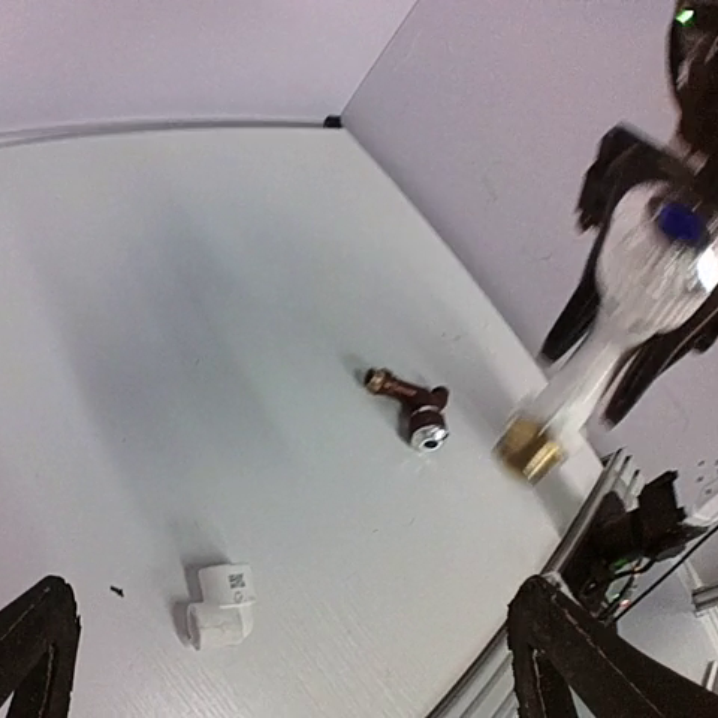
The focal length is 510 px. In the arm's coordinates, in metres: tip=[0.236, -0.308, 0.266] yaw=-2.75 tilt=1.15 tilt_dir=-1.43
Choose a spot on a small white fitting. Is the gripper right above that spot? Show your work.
Small white fitting: at (219, 621)
Going straight down, the gripper lands at: (107, 644)
Offset right in the picture ≈ 0.068 m
Offset up in the picture ≈ 0.023 m
Picture right, in the arm's axes = (cos(yaw), sin(yaw)) = (cos(-2.75), sin(-2.75)) = (-0.924, -0.382)
Picture up, in the arm's axes = (-sin(yaw), cos(yaw)) = (0.382, -0.924)
Move = offset right × picture right + offset up × picture up = 0.068 × (-0.924, -0.382) + 0.023 × (0.382, -0.924) = (-0.054, -0.047) m
Goal = tip + move = (0.236, -0.308) + (-0.054, -0.047) = (0.182, -0.355) m
Length of the move = √((-0.054)² + (-0.047)²) = 0.072 m
Lined up (within 0.02 m)? 0.072 ≥ 0.02, so no
